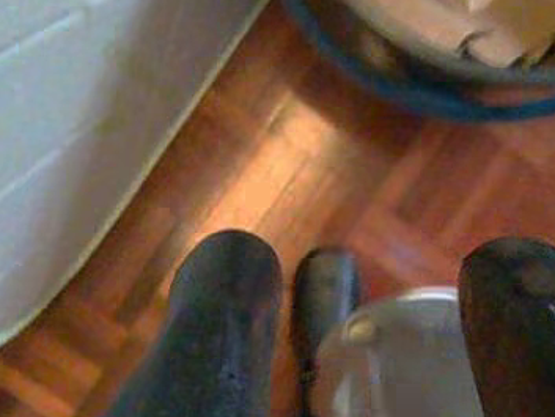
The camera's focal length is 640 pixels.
Who's farther from the camera here, pixel (470, 70) or pixel (202, 378)?
Pixel (470, 70)
Estimate the camera's range to pixel (231, 200).
641 millimeters
Tell me how far into the scene pixel (194, 82) sits, measured from the camera.
591 millimeters
I want to know how far pixel (178, 249) is from the camera.
643 millimeters
Could you estimate how far pixel (354, 180) is from the camera?
635 millimeters
distance from camera to pixel (115, 332)?
645 millimeters
